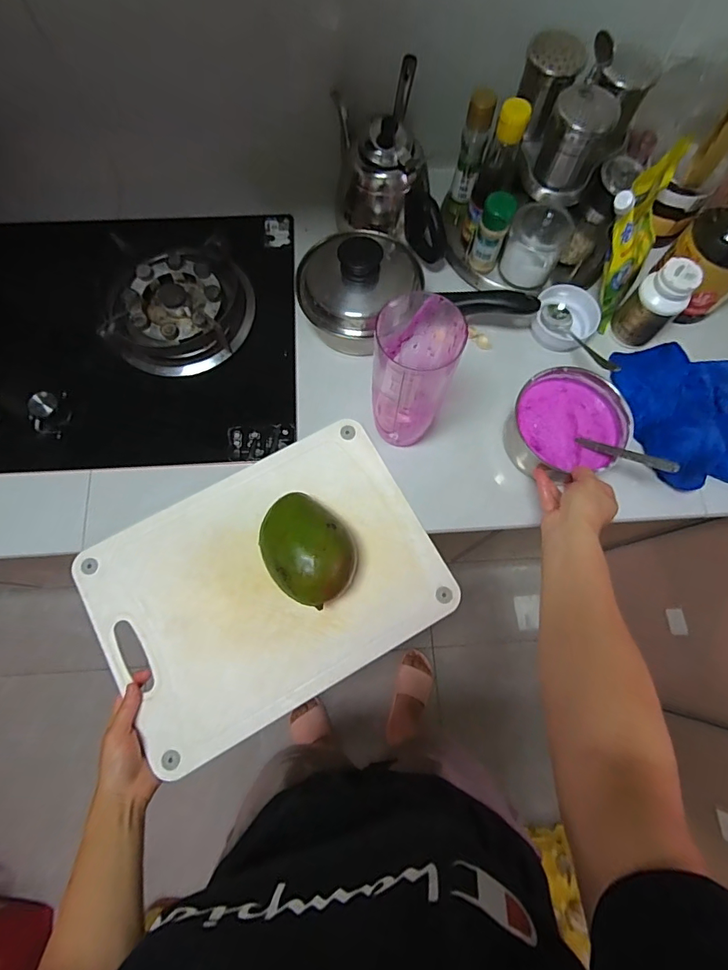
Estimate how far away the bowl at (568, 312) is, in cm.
65.1
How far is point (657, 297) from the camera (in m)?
0.577
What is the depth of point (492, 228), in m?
0.604
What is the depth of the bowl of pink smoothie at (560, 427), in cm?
58.6
